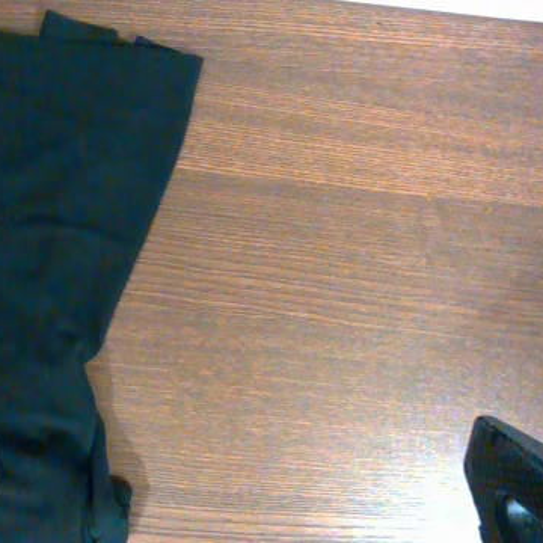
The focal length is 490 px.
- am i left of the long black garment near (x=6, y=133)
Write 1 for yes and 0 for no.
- 0
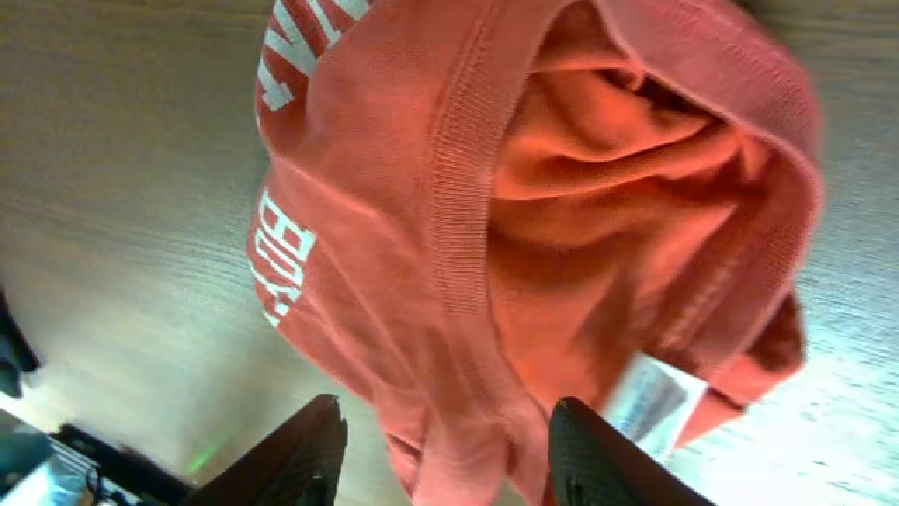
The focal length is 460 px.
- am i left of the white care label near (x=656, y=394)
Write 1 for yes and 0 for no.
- 1
